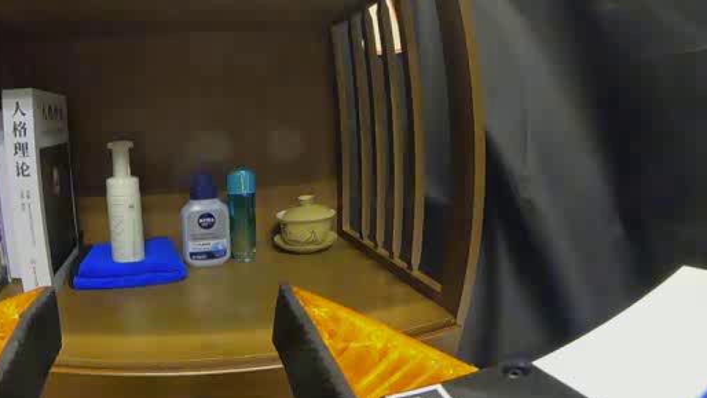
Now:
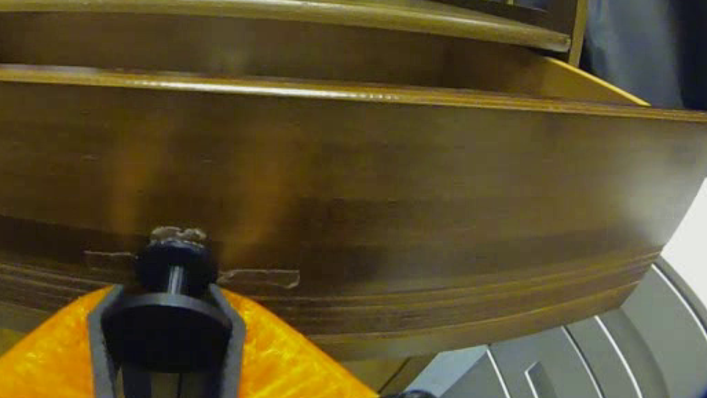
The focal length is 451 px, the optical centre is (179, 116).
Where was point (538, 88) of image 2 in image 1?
hidden
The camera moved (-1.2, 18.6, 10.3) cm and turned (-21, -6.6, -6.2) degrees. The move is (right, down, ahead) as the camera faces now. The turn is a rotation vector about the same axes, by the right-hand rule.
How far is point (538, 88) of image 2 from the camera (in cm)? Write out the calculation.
Same point in image 1: hidden, so can't triangulate
Depth by eye ≈ 24.6 cm
